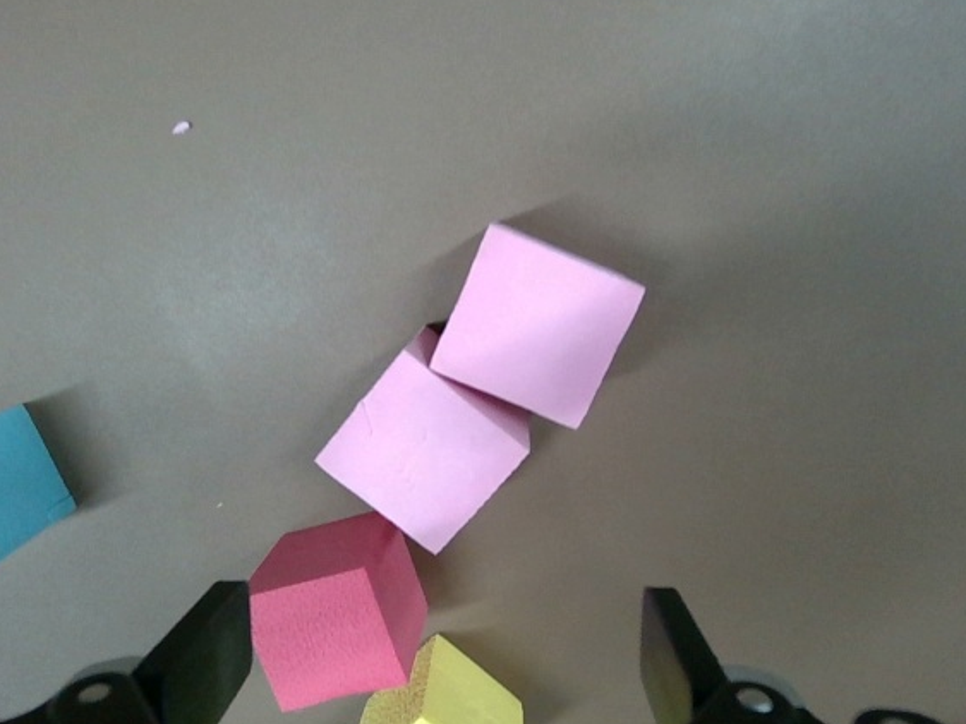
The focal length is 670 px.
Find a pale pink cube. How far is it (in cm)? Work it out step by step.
Position in the image: (543, 318)
Edge pixels: (460, 294), (612, 359)
Apparent size = √((612 - 460)² + (359 - 294)²) = 165 px
Physical size ≈ 6.1 cm
Distance from the camera = focal length · physical size / apparent size = 670 · 6.1 / 165 = 24.8 cm
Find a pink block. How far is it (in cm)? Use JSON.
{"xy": [337, 592], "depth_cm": 27.9}
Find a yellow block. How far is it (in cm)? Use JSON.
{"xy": [452, 721], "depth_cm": 30.4}
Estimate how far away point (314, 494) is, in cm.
33.3
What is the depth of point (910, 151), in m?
0.283
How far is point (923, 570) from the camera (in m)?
0.329
